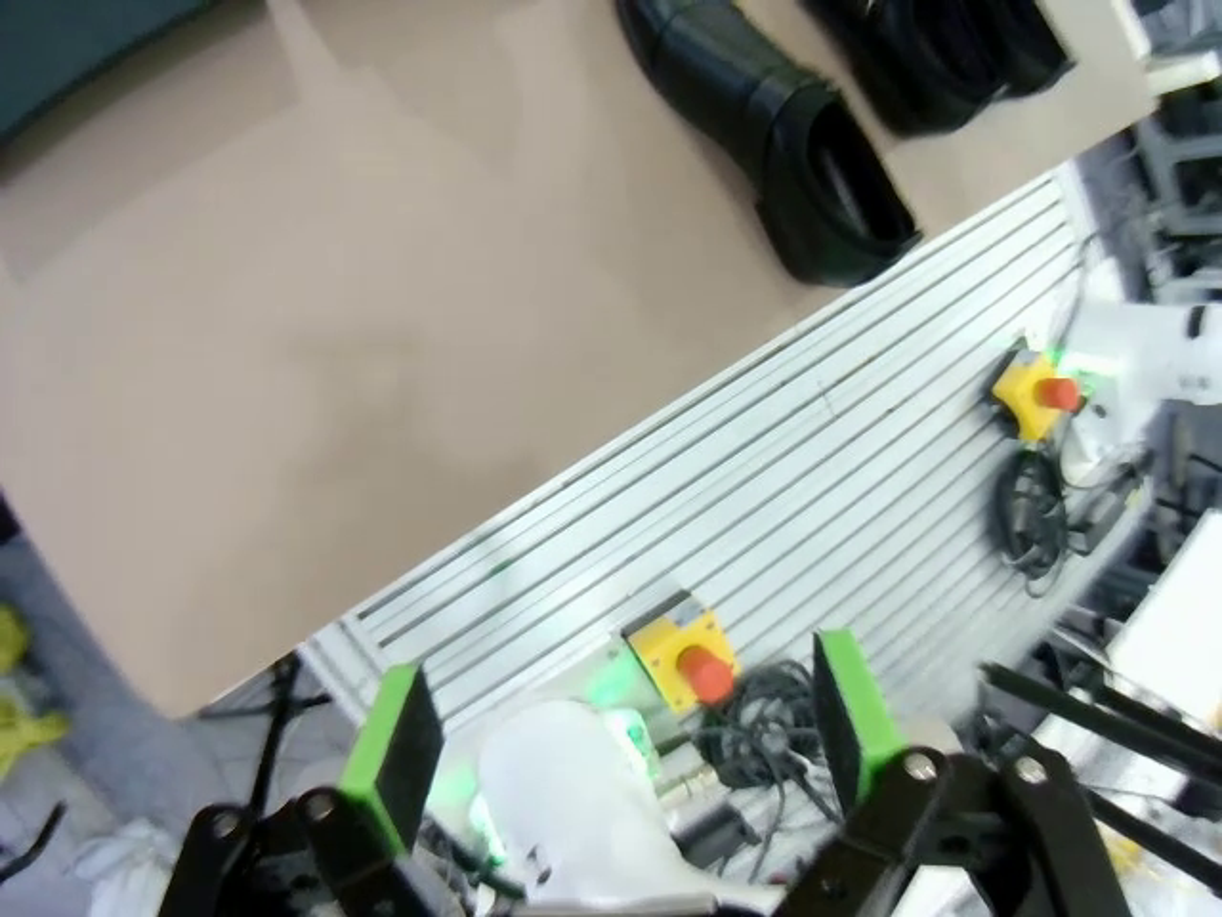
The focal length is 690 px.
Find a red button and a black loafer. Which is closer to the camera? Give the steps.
Red button: pixel (711, 677), depth: about 54.7 cm
Black loafer: pixel (837, 220), depth: about 37.6 cm
Comparison: 37.6 < 54.7
Answer: black loafer
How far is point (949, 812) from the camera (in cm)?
8.7
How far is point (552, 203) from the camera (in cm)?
40.4
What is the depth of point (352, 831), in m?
0.10
